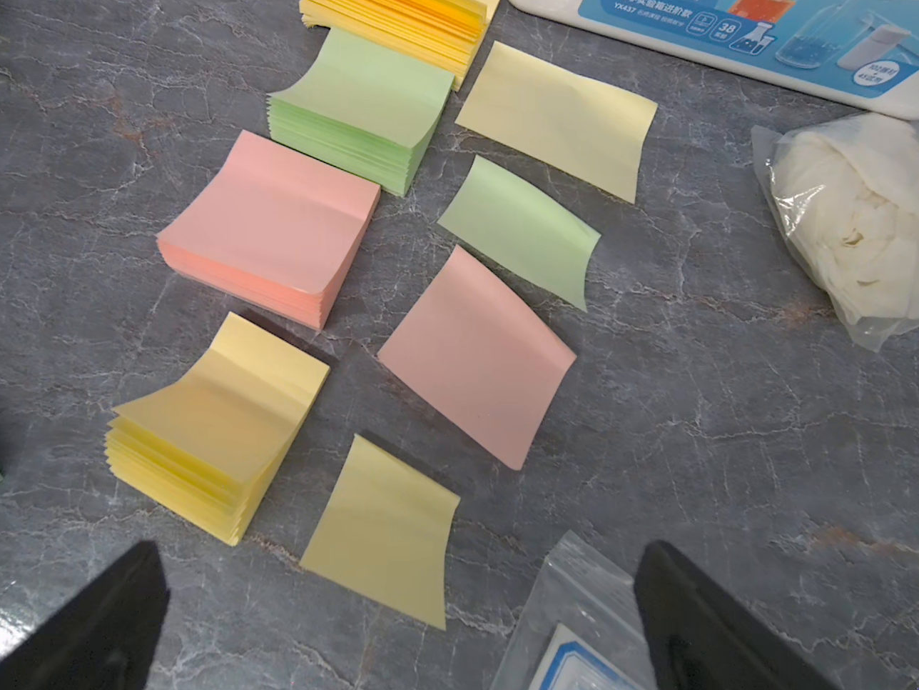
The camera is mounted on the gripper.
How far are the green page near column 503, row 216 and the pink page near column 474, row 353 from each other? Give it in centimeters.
7.2 cm.
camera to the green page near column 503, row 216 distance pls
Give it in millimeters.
254 mm.
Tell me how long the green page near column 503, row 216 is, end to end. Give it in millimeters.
76 mm.
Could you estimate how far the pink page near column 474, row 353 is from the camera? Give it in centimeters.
22.7 cm.
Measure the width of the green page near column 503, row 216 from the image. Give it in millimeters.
42 mm.
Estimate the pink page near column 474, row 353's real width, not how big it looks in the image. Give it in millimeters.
76 mm.
